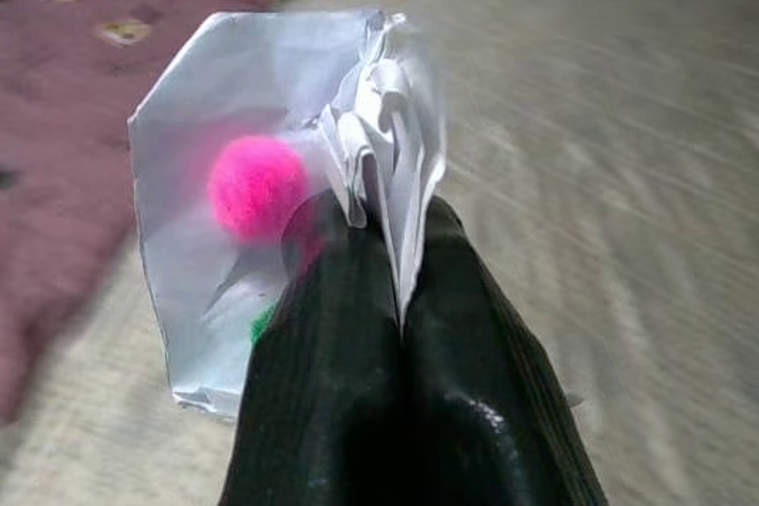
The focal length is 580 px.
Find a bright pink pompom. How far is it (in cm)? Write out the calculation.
Pixel: (257, 186)
Opposite edges: (225, 228), (285, 141)
Apparent size = √((285 - 225)² + (228 - 141)²) = 106 px
True size ≈ 2.0 cm
Depth = focal length · true size / apparent size = 580 · 2.0 / 106 = 10.9 cm
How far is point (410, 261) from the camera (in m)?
0.07
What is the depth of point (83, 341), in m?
0.55
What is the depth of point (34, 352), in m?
0.51
